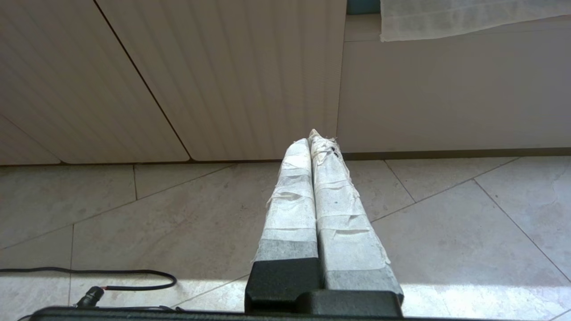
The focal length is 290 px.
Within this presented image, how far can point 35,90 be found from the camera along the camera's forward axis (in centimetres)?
64.1

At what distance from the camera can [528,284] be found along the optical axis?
0.648 metres

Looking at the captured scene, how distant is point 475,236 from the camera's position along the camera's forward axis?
729mm

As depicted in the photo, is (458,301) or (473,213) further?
(473,213)

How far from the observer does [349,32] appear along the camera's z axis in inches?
20.67

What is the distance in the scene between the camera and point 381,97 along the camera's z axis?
651 millimetres

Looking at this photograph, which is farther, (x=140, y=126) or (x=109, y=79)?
(x=140, y=126)

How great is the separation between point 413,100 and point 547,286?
0.525 metres

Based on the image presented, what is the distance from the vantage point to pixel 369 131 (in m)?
0.752

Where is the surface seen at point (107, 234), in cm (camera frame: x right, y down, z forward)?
(-51.2, 20.7, 80.2)

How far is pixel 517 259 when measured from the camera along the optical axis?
0.685m

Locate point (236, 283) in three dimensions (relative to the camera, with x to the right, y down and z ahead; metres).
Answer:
(-0.126, 0.299, 0.697)

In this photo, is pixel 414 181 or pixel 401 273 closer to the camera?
pixel 401 273

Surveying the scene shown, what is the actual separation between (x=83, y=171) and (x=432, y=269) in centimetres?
109.6

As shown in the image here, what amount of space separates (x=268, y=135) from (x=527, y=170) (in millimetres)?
781

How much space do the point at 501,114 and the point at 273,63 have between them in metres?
0.565

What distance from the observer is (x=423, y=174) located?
85.3 cm

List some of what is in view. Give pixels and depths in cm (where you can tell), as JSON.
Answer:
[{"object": "black cable", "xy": [112, 272]}, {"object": "plain panel", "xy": [450, 89], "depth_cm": 62.6}]
